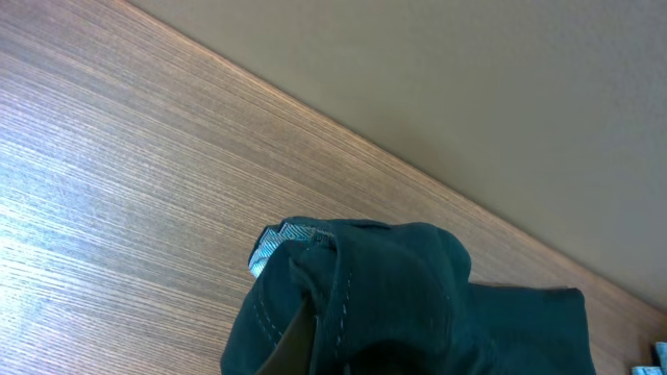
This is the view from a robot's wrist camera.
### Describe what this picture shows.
A crumpled dark teal cloth lies on a brown wood-grain surface next to a plain greyish-beige area.

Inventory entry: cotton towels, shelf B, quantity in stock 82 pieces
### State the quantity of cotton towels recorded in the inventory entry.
82 pieces

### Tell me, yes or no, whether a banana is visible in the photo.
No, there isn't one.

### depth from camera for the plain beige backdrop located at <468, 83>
Approx. 30.2 cm

